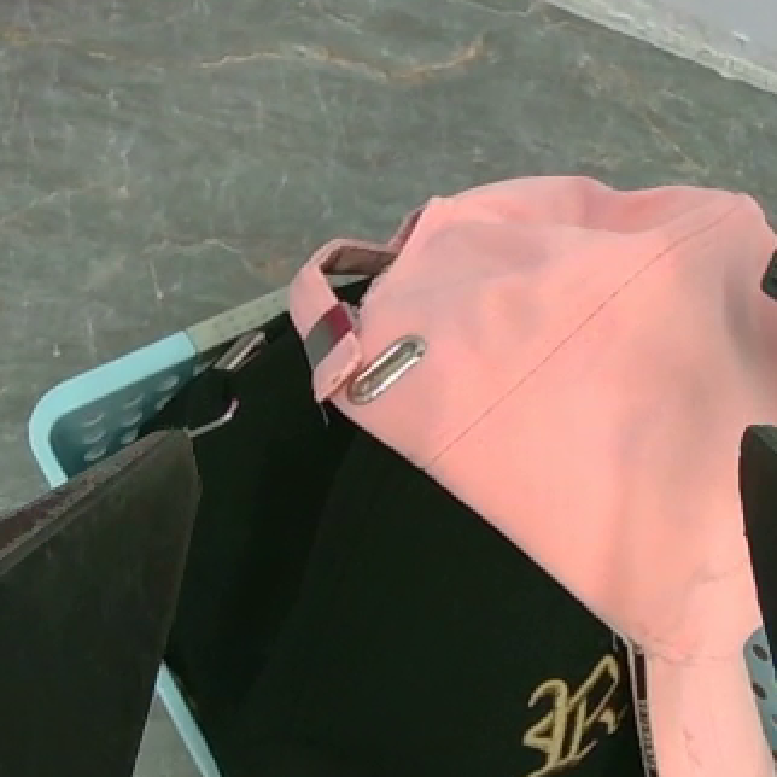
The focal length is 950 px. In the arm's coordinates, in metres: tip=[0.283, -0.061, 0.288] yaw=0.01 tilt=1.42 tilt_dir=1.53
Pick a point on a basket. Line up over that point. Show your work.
Basket: pixel (90, 416)
Spot straight below the gripper: (315, 615)
Offset right in the picture ≈ -0.068 m
Offset up in the picture ≈ 0.083 m
Picture right, in the arm's axes = (cos(yaw), sin(yaw)) = (cos(0.01), sin(0.01)) = (1.000, 0.010)
Picture up, in the arm's axes = (-sin(yaw), cos(yaw)) = (-0.010, 1.000)
Move = offset right × picture right + offset up × picture up = -0.068 × (1.000, 0.010) + 0.083 × (-0.010, 1.000) = (-0.069, 0.082) m
Goal = tip + move = (0.283, -0.061) + (-0.069, 0.082) = (0.214, 0.021) m
Distance to move = √((-0.069)² + 0.082²) = 0.107 m
Lined up already (within 0.02 m)? 0.107 ≥ 0.02, so no
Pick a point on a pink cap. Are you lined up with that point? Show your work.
Pink cap: pixel (568, 343)
Spot straight below the gripper: (315, 615)
Offset right in the picture ≈ 0.052 m
Offset up in the picture ≈ 0.062 m
Picture right, in the arm's axes = (cos(yaw), sin(yaw)) = (cos(0.01), sin(0.01)) = (1.000, 0.010)
Picture up, in the arm's axes = (-sin(yaw), cos(yaw)) = (-0.010, 1.000)
Move = offset right × picture right + offset up × picture up = 0.052 × (1.000, 0.010) + 0.062 × (-0.010, 1.000) = (0.051, 0.063) m
Goal = tip + move = (0.283, -0.061) + (0.051, 0.063) = (0.334, 0.002) m
Distance to move = √(0.051² + 0.063²) = 0.081 m
Lined up (within 0.02 m)? 0.081 ≥ 0.02, so no
